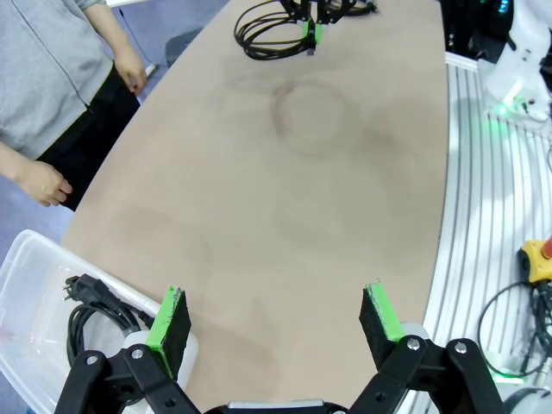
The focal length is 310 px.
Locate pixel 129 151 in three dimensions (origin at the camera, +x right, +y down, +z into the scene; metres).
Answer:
(-0.279, -0.117, 0.545)

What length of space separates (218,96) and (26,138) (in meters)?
0.45

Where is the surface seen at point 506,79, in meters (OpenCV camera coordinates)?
(0.605, -0.348, 0.603)

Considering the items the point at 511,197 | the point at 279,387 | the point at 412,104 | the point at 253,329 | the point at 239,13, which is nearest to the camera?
the point at 279,387

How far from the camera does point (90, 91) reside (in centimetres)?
62.3

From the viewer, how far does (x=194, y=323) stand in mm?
393

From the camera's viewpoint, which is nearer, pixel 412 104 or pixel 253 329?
pixel 253 329

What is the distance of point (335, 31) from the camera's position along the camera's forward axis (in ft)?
2.07

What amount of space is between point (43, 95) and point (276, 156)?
0.53 meters

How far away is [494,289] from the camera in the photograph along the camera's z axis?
48.6 cm

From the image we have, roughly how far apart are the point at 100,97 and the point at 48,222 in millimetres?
1486

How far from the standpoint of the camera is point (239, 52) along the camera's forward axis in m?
0.63

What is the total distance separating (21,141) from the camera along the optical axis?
1.696ft

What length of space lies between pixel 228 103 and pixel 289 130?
140 millimetres

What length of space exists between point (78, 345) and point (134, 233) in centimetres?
20.3

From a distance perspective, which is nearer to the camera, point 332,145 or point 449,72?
point 332,145

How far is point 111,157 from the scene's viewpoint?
0.55m

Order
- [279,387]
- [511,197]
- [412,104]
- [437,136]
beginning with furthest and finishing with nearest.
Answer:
[511,197], [412,104], [437,136], [279,387]

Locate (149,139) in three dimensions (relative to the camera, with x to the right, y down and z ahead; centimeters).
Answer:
(-23.9, -13.9, 54.9)

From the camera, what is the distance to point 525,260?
1.545ft

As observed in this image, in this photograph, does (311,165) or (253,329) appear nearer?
(253,329)

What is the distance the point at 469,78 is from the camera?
72.1cm

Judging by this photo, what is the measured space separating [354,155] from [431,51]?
1.199ft
